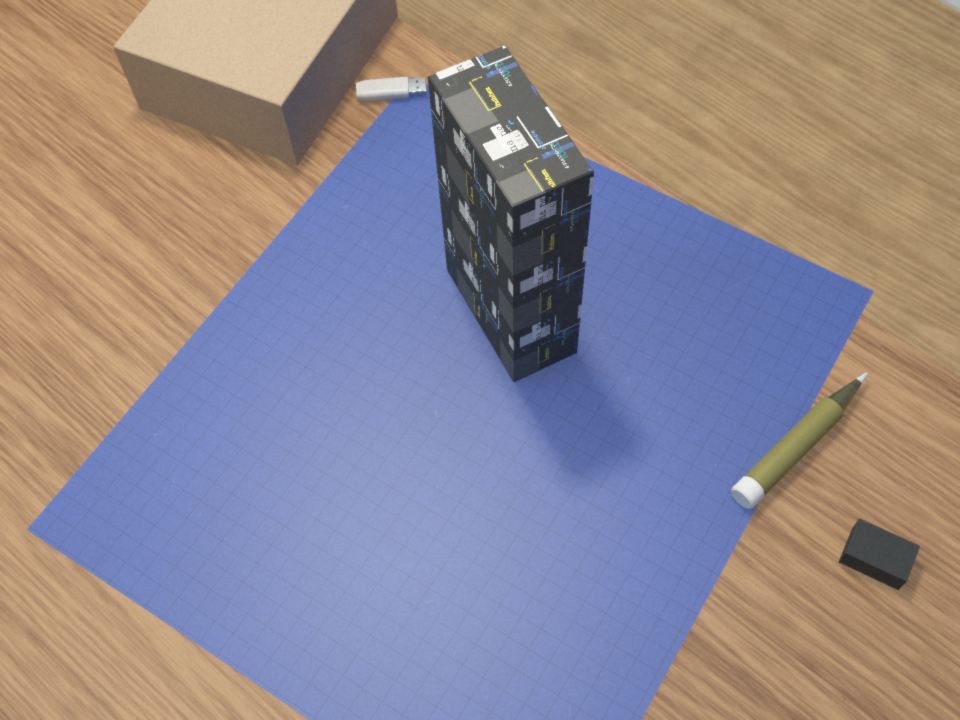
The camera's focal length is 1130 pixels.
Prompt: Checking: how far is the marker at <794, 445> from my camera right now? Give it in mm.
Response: 637 mm

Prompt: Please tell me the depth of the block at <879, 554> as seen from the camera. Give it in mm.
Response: 606 mm

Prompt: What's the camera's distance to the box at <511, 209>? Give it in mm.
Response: 527 mm

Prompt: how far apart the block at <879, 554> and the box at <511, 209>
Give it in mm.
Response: 276 mm

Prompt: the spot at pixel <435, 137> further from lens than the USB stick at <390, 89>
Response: no

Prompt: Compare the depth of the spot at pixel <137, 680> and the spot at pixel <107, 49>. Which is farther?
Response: the spot at pixel <107, 49>

